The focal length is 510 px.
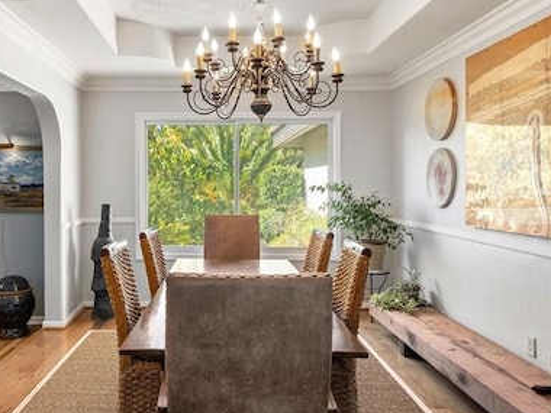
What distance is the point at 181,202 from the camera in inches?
209

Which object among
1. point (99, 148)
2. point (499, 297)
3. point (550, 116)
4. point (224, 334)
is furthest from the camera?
point (99, 148)

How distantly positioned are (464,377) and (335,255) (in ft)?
8.25

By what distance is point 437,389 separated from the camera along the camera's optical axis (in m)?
3.39

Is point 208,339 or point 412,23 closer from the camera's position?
point 208,339

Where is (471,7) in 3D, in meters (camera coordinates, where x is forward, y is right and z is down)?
(3.30, 1.19, -1.22)

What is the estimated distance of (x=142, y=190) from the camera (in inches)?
202

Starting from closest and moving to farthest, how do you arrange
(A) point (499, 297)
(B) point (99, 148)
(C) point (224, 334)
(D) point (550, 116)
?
1. (C) point (224, 334)
2. (D) point (550, 116)
3. (A) point (499, 297)
4. (B) point (99, 148)

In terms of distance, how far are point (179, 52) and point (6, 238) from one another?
2.41 meters

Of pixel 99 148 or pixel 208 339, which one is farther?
pixel 99 148

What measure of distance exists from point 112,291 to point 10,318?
2.50 m

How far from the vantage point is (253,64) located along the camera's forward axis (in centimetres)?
249

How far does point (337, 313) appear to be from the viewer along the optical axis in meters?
2.72

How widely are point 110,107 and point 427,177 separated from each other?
3105mm

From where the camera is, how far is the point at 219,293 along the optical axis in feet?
5.04

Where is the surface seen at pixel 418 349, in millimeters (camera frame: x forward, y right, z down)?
(3636, 941, 966)

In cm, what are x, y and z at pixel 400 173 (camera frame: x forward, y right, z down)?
(522, 120, -33)

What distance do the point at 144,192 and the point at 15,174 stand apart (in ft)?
4.16

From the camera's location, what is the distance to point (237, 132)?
533cm

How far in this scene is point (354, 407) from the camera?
242 centimetres

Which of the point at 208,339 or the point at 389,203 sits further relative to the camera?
the point at 389,203

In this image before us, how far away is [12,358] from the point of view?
3.62m

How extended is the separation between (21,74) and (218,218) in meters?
1.84
